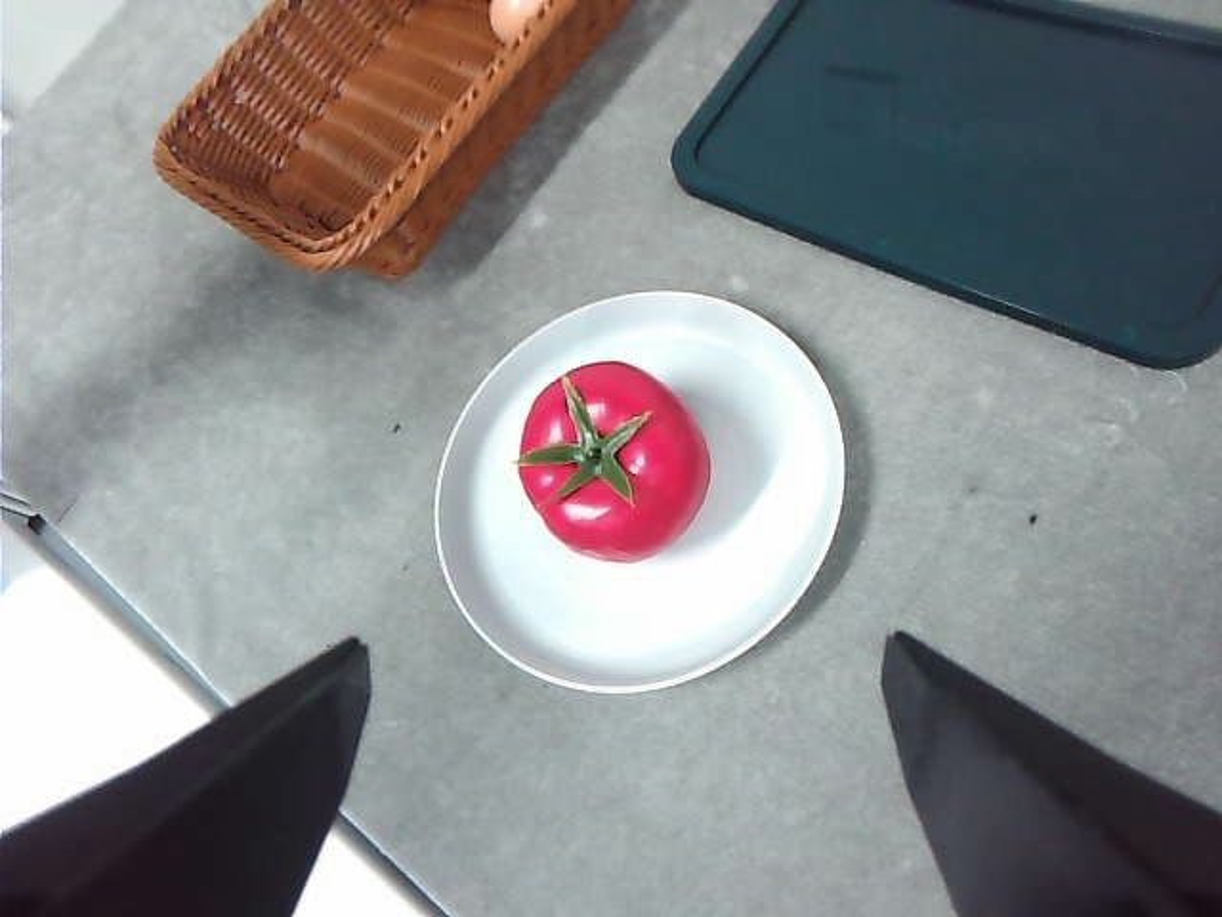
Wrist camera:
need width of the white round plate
about 18.5 cm
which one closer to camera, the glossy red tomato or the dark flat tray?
the glossy red tomato
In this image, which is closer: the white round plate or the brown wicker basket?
the white round plate
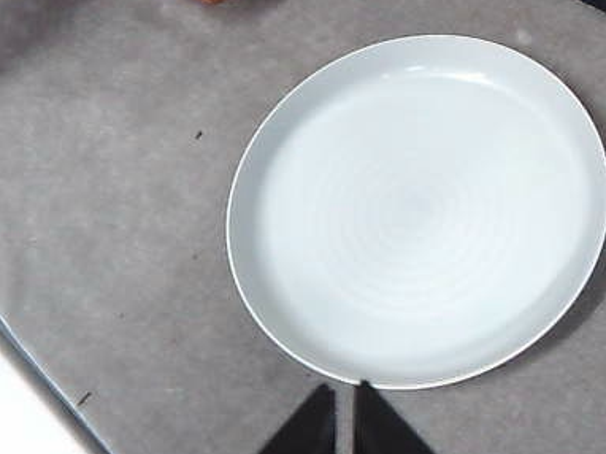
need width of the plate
about 18.4 cm
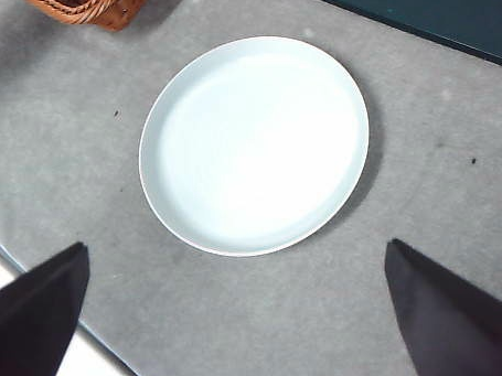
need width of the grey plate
about 18.5 cm
